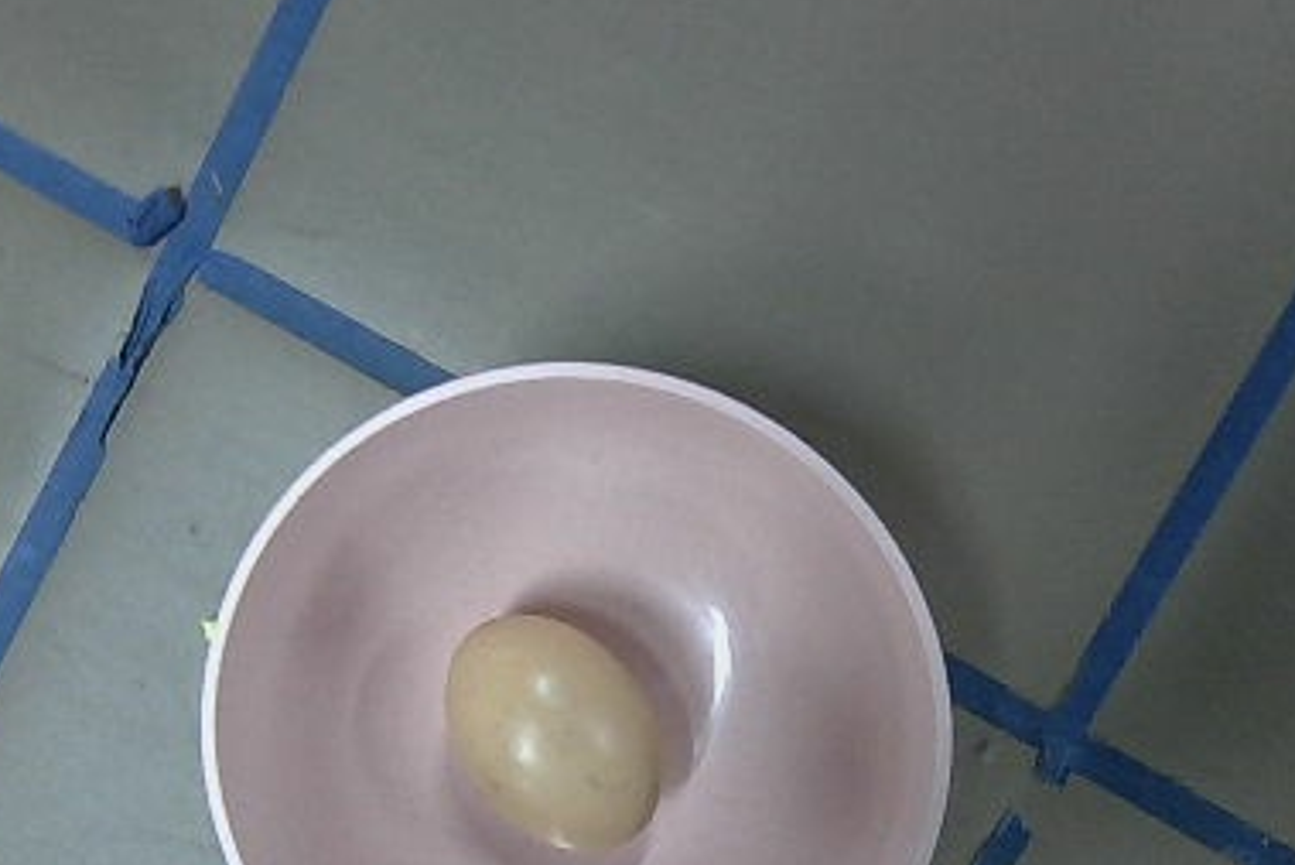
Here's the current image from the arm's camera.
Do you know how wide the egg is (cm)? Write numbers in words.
five centimetres
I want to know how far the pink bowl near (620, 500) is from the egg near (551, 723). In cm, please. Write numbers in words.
five centimetres
